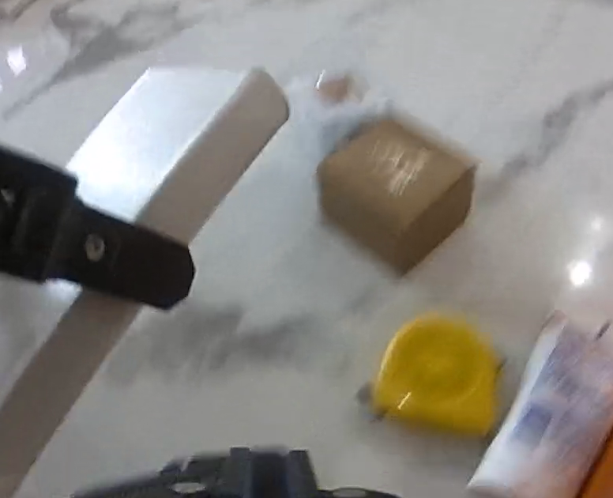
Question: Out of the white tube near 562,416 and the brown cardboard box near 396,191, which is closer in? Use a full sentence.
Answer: When the white tube near 562,416 and the brown cardboard box near 396,191 are compared by distance to the camera, the closer is the white tube.

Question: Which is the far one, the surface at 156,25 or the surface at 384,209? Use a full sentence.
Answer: Seen from the camera, of the surface at 156,25 and the surface at 384,209 the further one is the surface at 156,25.

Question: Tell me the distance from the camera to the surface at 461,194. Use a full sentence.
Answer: From where the picture was taken, the surface at 461,194 is about 29.3 cm away.

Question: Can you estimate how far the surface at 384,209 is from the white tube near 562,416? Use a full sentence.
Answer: A string stretched from the white tube near 562,416 to the surface at 384,209 would measure 12.3 cm.

